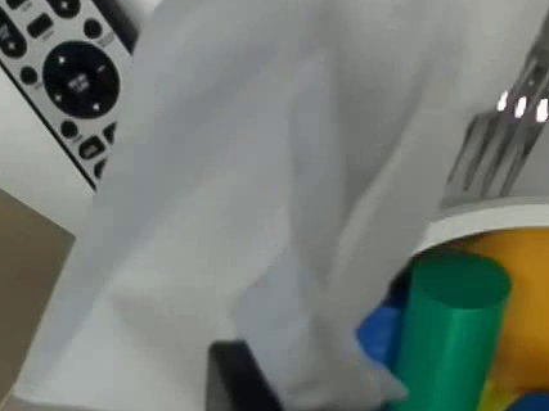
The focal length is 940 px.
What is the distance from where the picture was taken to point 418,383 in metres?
0.330

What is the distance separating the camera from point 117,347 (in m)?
0.165

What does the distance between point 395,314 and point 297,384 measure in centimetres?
18.6

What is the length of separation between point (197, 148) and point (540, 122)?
20.7cm

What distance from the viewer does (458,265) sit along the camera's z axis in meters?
0.323

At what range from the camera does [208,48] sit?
158 mm

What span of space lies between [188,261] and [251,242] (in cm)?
1.1

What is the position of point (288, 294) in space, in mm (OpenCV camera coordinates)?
(2, 14, 154)

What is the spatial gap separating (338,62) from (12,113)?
9.93 inches

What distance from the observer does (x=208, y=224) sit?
0.521 feet

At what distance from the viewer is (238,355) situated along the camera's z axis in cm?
16.0

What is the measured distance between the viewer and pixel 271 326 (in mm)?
154

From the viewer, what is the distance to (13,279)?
1.189ft

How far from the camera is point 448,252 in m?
0.327

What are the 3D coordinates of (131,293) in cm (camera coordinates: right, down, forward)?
(-2.5, 1.5, 16.2)

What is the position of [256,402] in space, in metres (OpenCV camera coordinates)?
(-0.003, 0.030, 0.143)
